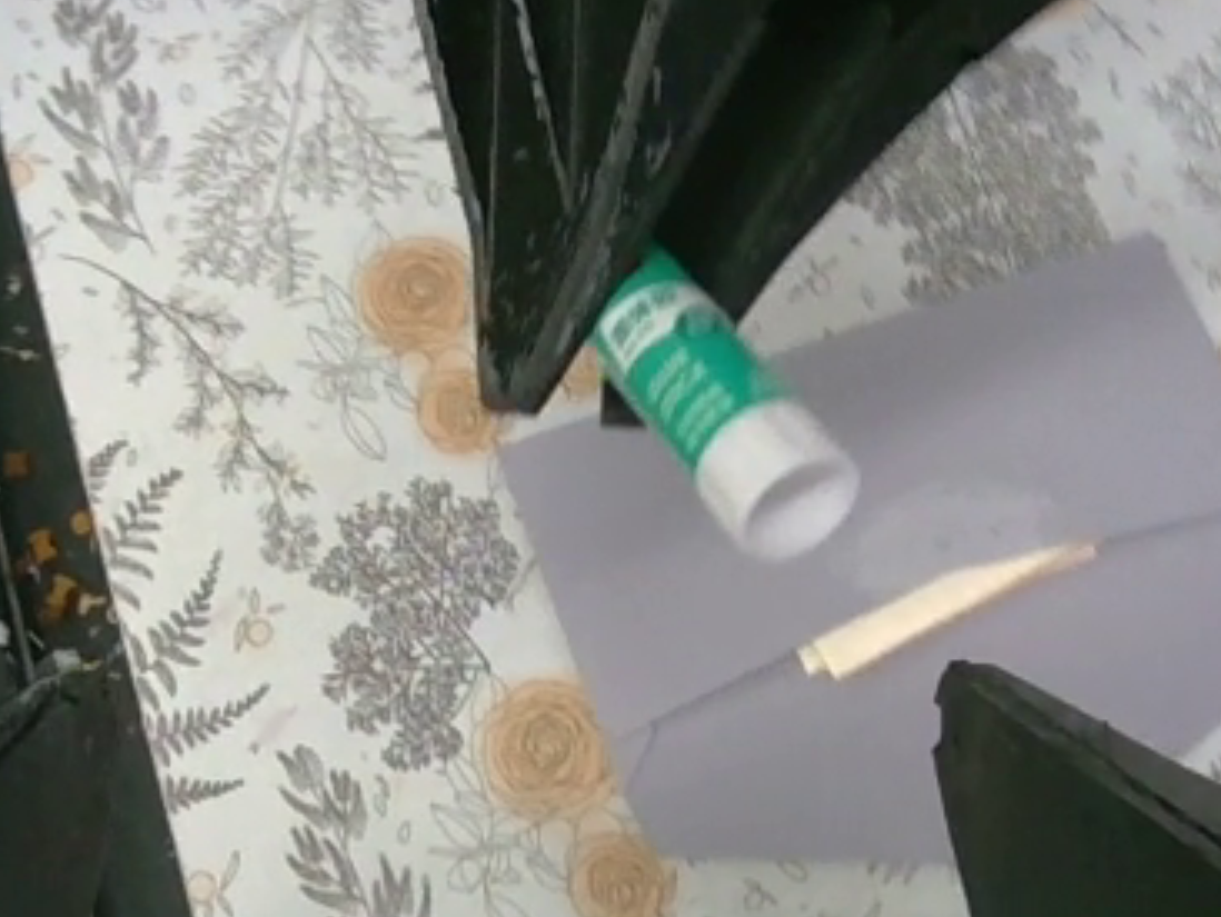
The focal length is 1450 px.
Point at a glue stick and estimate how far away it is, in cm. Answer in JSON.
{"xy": [778, 481], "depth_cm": 19.4}
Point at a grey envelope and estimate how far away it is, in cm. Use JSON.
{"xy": [1032, 408], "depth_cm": 43.8}
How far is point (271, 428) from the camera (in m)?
0.44
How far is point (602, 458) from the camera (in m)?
0.43
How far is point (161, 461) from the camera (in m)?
0.44
